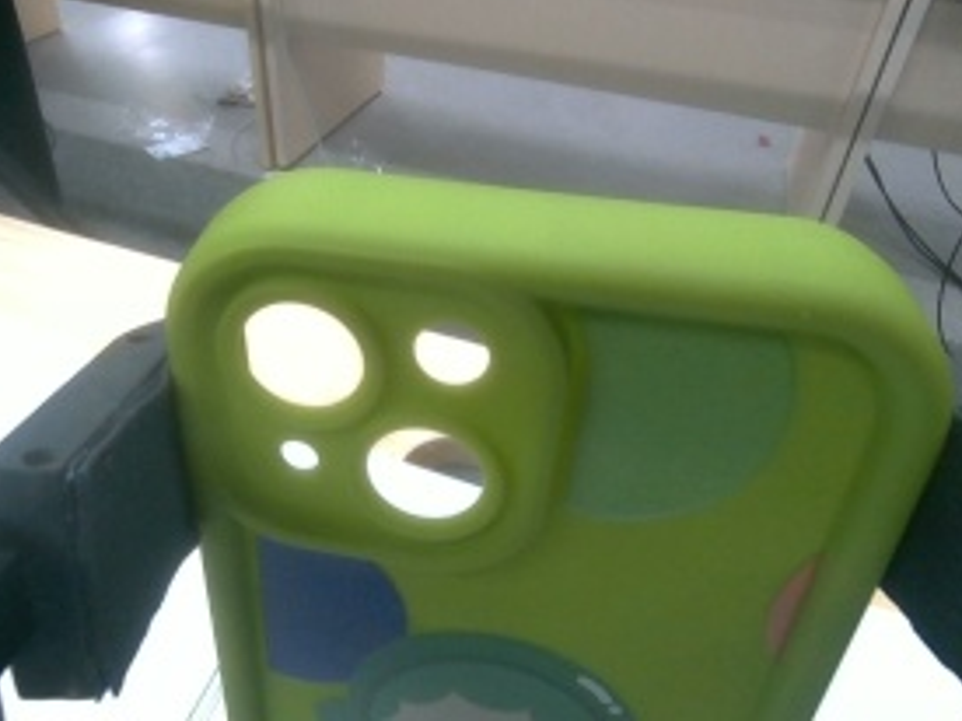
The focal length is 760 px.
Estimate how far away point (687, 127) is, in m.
2.139
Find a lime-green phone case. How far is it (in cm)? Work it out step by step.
Pixel: (564, 414)
Opposite edges: (187, 446), (935, 446)
Size in the image = 935 - 187 = 748 px
Real size ≈ 7.7 cm
Depth = focal length × real size / size in the image = 760 × 7.7 / 748 = 7.8 cm
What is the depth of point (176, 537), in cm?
8.4
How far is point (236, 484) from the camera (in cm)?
8.6
